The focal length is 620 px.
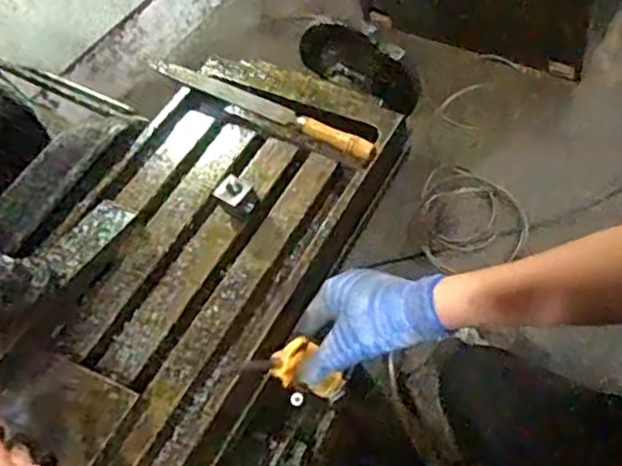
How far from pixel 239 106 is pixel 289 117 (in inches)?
2.64

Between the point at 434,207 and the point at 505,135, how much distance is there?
1.229 ft

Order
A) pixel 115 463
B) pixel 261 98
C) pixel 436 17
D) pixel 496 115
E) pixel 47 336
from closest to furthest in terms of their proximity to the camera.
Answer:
1. pixel 115 463
2. pixel 47 336
3. pixel 261 98
4. pixel 496 115
5. pixel 436 17

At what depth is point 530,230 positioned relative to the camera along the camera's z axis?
4.839ft

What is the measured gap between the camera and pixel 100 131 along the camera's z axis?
25.98 inches

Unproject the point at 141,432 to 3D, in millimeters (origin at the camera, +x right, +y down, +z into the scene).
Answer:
(-120, 147, 505)

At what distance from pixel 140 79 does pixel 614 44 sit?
152.5 centimetres

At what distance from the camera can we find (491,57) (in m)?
1.728

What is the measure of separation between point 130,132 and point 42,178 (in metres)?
0.092

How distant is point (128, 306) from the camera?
567 millimetres

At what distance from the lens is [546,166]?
1.696m

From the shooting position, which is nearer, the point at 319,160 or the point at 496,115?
the point at 319,160

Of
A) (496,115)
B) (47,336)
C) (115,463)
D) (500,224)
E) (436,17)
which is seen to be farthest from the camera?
(436,17)

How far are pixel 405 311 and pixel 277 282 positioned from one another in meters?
0.134

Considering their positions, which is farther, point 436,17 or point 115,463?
point 436,17

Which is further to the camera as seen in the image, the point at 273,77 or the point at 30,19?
the point at 30,19

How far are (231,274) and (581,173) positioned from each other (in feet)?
4.625

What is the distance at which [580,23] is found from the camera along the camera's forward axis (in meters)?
1.835

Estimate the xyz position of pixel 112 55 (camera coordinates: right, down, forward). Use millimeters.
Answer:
(-566, -528, 1960)

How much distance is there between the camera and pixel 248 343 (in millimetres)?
536

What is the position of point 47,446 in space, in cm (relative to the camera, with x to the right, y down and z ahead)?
(-18.1, 15.1, 49.9)

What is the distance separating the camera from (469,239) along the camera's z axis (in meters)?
1.487

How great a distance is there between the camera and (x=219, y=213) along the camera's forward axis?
1.940 feet
